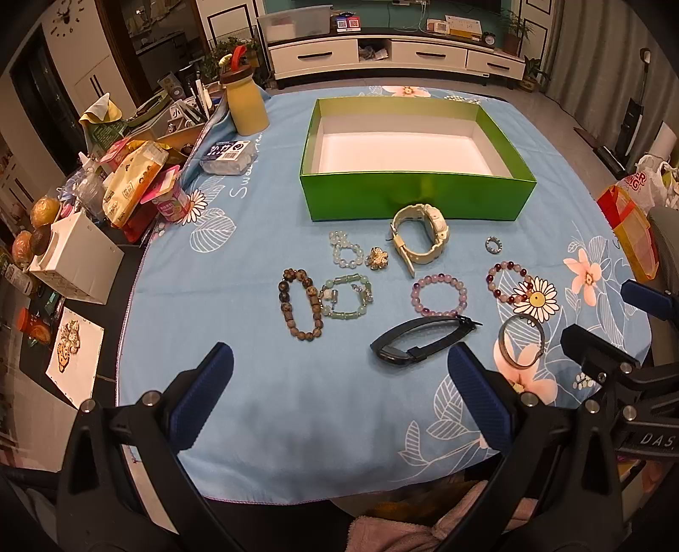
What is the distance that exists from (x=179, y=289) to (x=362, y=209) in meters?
0.25

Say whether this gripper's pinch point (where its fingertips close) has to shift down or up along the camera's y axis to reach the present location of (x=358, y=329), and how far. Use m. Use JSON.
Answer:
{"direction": "down", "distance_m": 0.023}

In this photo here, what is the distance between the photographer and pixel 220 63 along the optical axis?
1.061 ft

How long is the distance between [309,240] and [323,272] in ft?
0.16

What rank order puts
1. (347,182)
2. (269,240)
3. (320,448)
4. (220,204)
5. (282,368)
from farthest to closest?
(220,204) > (269,240) > (347,182) > (282,368) > (320,448)

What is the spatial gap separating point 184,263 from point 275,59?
1.78m

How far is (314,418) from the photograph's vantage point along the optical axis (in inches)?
8.13

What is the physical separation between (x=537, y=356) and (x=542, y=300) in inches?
2.73

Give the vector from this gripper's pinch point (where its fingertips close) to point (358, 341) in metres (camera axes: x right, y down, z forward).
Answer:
(0.018, 0.034, 0.110)

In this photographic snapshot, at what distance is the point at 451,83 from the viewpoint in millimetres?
1513

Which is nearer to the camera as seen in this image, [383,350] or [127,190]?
[383,350]

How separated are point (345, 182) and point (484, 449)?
302mm

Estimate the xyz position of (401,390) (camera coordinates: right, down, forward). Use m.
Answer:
(0.056, 0.109, 0.212)

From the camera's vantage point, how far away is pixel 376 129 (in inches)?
15.65

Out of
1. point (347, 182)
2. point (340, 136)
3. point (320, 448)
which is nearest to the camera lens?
point (320, 448)

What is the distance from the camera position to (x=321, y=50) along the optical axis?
1.30 meters

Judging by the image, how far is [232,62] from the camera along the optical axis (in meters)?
0.34

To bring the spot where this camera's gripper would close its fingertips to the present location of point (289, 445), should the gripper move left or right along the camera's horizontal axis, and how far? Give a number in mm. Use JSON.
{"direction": "left", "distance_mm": 45}

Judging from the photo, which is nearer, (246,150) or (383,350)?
(383,350)

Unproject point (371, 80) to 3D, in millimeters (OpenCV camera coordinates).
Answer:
(238, -1385, 1537)

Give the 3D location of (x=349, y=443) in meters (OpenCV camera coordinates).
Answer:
(0.009, 0.152, 0.192)

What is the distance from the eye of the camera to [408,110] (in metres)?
0.36

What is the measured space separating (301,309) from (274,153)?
0.933 feet

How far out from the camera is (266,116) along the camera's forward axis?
445 millimetres

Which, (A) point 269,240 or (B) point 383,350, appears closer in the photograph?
(B) point 383,350

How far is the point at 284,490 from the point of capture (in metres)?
0.17

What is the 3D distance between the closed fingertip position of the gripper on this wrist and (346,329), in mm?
119
